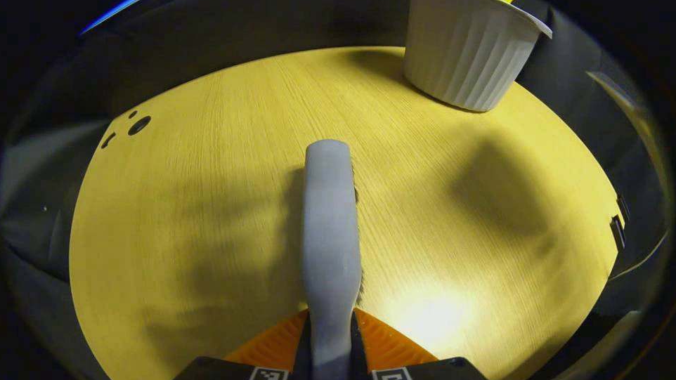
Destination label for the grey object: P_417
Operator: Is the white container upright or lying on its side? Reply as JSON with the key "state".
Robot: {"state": "upright"}
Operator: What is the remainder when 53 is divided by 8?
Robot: The remainder is 5.
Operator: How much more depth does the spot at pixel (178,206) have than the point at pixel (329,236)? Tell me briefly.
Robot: Roughly 54 millimetres farther from the camera.
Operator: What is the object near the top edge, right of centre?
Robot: It is a white ribbed container that looks like a small bin.
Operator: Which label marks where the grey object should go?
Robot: The grey object should go to P_417.
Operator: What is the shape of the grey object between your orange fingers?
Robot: Long and narrow, with a rounded end
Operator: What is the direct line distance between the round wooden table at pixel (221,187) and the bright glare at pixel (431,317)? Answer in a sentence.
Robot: My estimate is 215 millimetres.
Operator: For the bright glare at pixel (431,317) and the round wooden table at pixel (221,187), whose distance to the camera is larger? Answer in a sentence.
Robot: I think the round wooden table.
